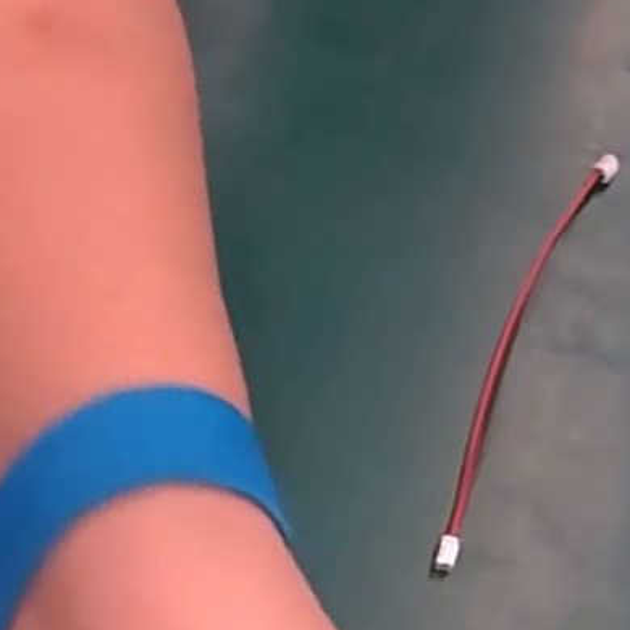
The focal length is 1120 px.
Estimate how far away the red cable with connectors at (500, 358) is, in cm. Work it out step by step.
Edges: (605, 154), (431, 577)
Real size ~ 11.6 cm
Apparent size = sqrt((605 - 431)**2 + (577 - 154)**2) = 457 px
Depth = focal length * real size / apparent size = 1120 * 11.6 / 457 = 28.4 cm
